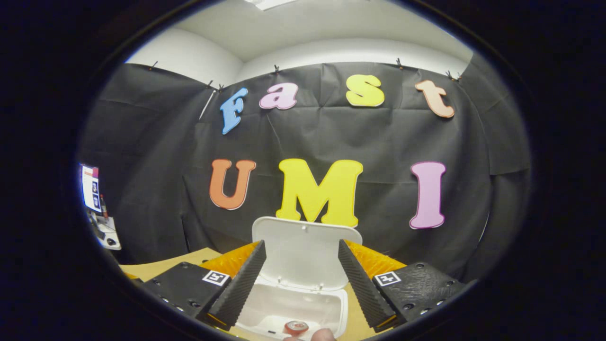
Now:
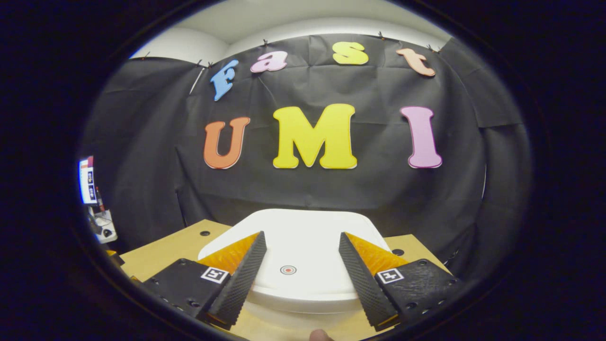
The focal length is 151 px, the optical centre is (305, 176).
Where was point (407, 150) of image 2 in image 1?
[410, 212]
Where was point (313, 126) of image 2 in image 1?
[318, 183]
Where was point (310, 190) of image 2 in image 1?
hidden
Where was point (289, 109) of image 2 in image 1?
[295, 161]
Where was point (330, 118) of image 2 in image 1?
[335, 177]
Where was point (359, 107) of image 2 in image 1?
[367, 164]
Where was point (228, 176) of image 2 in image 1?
[233, 217]
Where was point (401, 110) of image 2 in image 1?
[412, 167]
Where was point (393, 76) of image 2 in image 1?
[409, 122]
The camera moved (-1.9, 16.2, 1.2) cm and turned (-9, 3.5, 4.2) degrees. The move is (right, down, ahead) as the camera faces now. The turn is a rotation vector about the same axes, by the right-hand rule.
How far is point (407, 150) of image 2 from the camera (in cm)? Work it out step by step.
Match in image 1: (410, 212)
Lens distortion: too large to triangulate
Estimated depth ≈ 48.5 cm
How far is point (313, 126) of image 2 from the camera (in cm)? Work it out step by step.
Match in image 1: (318, 183)
Lens distortion: too large to triangulate
Estimated depth ≈ 58.6 cm
